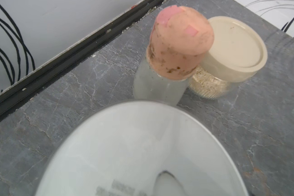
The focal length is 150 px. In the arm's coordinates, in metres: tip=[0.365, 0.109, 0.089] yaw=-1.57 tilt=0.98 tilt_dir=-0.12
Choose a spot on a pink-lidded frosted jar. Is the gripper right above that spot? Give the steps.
Pink-lidded frosted jar: at (180, 40)
Going straight down, the gripper lands at: (127, 171)
Error right in the picture: about 0.025 m
Error up in the picture: about 0.076 m
Picture right, in the arm's axes = (cos(yaw), sin(yaw)) = (cos(-1.57), sin(-1.57)) = (0.001, -1.000)
Picture up, in the arm's axes = (-sin(yaw), cos(yaw)) = (1.000, 0.001)
Move = error right * picture right + error up * picture up = 0.025 * (0.001, -1.000) + 0.076 * (1.000, 0.001) = (0.076, -0.025) m
Target = tip + move = (0.365, 0.109) + (0.076, -0.025) = (0.441, 0.084) m
Length of the move = sqrt(0.076^2 + (-0.025)^2) = 0.080 m
Lined up (within 0.02 m)? 0.080 >= 0.02, so no
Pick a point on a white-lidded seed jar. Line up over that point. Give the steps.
White-lidded seed jar: at (238, 46)
Going straight down, the gripper lands at: (127, 171)
Error right in the picture: about 0.115 m
Error up in the picture: about 0.117 m
Picture right, in the arm's axes = (cos(yaw), sin(yaw)) = (cos(-1.57), sin(-1.57)) = (0.001, -1.000)
Picture up, in the arm's axes = (-sin(yaw), cos(yaw)) = (1.000, 0.001)
Move = error right * picture right + error up * picture up = 0.115 * (0.001, -1.000) + 0.117 * (1.000, 0.001) = (0.117, -0.115) m
Target = tip + move = (0.365, 0.109) + (0.117, -0.115) = (0.482, -0.006) m
Length of the move = sqrt(0.117^2 + (-0.115)^2) = 0.164 m
Lined up before moving (within 0.02 m)? 0.164 >= 0.02, so no
